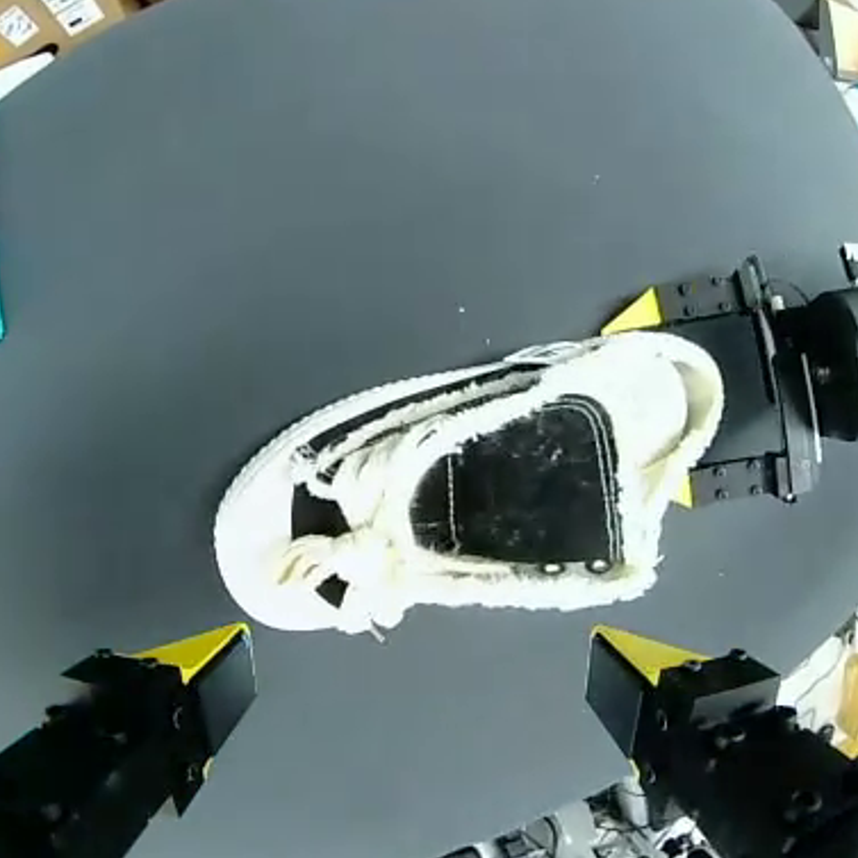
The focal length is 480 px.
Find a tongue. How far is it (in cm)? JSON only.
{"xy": [526, 492], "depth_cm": 16.0}
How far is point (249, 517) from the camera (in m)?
0.199
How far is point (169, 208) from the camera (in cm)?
21.6
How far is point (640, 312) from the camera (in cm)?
23.2
